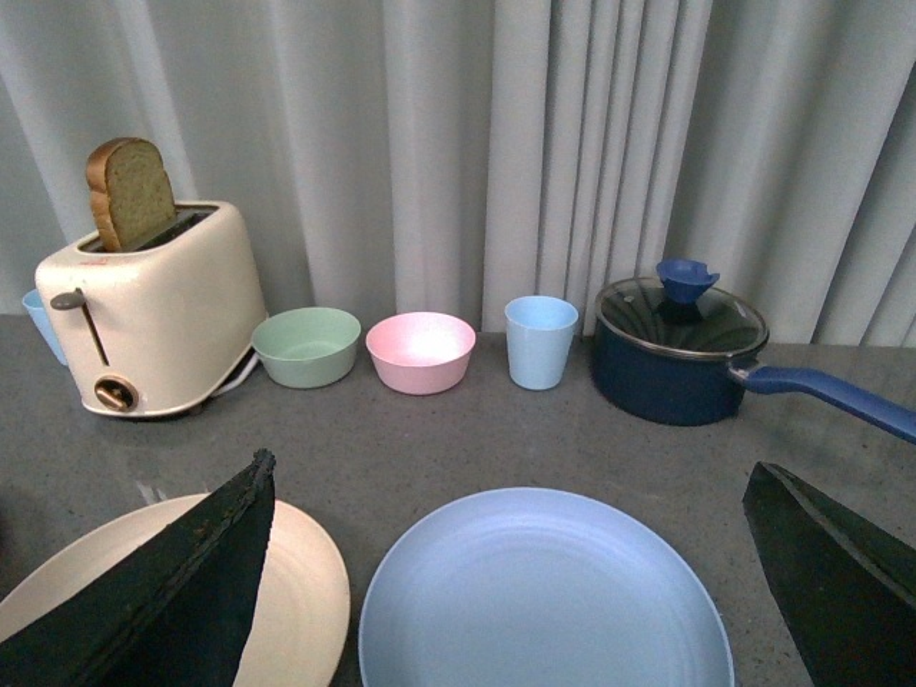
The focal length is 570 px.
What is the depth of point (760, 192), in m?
0.607
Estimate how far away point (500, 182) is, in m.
0.602
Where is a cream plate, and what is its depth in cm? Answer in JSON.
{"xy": [294, 647], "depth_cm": 34.3}
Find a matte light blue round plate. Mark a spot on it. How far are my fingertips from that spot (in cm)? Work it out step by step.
Where the fingertips would meet: pixel (503, 478), depth ≈ 10.0 cm
Matte light blue round plate: pixel (533, 587), depth ≈ 38.7 cm
Ahead = object depth - fingertip depth = 38.7 - 10.0 = 28.7 cm
Right of the fingertips ≈ 4.3 cm
Down from the fingertips ≈ 13.9 cm
Total distance = √(ahead² + right² + down²) = √(28.7² + 4.3² + 13.9²) = 32.2 cm
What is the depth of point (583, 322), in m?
0.687
